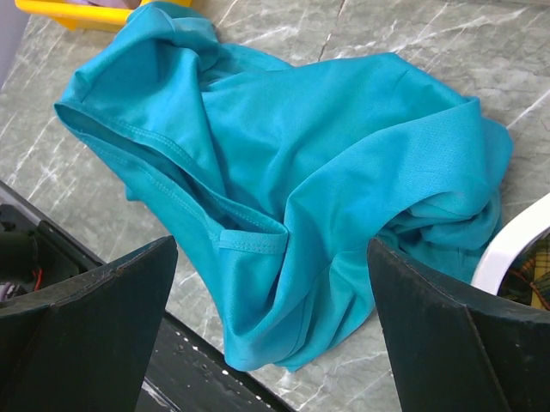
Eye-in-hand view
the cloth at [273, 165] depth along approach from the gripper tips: 11 cm
